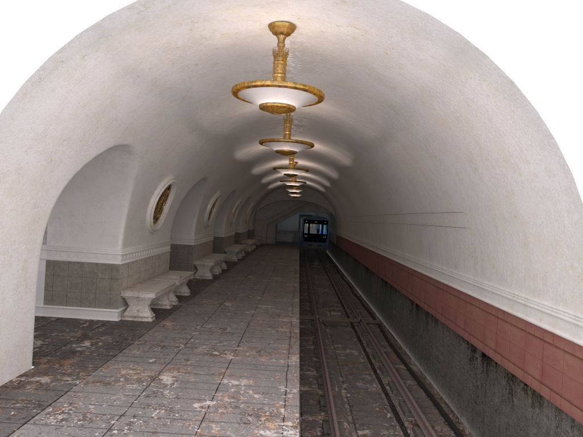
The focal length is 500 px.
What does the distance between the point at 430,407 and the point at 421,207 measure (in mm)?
3610

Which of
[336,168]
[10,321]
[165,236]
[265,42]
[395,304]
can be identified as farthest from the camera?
[336,168]

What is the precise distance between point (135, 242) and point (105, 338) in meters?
2.36

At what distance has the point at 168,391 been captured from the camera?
17.9 ft

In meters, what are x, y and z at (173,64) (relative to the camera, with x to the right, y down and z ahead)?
(-1.39, -1.81, 5.93)

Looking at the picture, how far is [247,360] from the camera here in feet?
22.2

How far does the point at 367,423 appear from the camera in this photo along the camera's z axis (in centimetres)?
777

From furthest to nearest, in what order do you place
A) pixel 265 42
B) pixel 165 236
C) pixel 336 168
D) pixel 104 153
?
pixel 336 168
pixel 165 236
pixel 104 153
pixel 265 42

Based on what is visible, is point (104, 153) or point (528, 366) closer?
point (528, 366)

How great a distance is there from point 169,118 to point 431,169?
4.13 meters

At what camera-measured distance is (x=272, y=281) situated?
1508 centimetres

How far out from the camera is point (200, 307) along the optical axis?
33.8 feet

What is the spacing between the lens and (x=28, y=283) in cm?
575

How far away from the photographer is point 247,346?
7463mm

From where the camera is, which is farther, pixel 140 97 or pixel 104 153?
pixel 104 153

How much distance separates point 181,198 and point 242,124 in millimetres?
2671

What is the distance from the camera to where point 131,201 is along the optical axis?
867 centimetres

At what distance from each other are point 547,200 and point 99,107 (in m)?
4.82

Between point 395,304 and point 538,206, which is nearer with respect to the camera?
point 538,206

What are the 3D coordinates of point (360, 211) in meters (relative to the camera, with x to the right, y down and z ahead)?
(2.64, -0.25, 19.30)

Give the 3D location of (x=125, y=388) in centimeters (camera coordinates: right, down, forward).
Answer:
(-179, 184, 544)

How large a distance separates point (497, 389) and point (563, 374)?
1.88 metres

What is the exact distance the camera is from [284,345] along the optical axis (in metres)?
7.69
